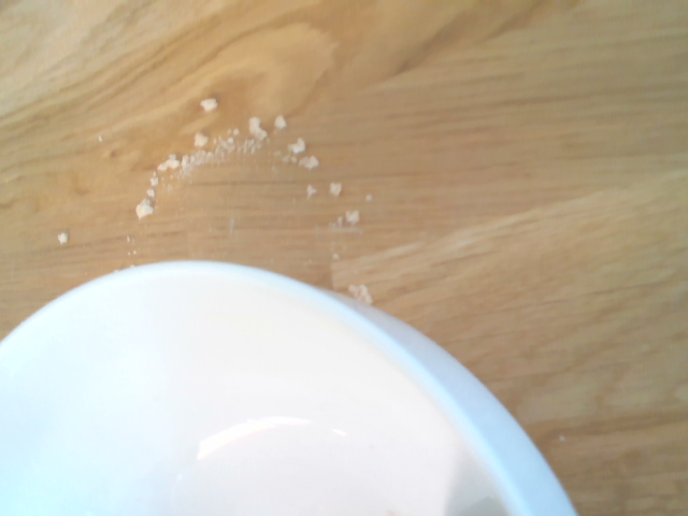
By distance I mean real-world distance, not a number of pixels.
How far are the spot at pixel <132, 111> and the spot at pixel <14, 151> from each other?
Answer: 0.056 m
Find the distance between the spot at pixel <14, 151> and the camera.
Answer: 0.243 m
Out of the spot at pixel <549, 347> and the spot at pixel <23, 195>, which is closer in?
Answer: the spot at pixel <549, 347>
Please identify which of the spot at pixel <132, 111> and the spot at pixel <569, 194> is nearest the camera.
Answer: the spot at pixel <569, 194>
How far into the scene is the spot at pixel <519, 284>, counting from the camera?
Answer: 0.158 m
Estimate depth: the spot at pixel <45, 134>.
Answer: 0.237 m
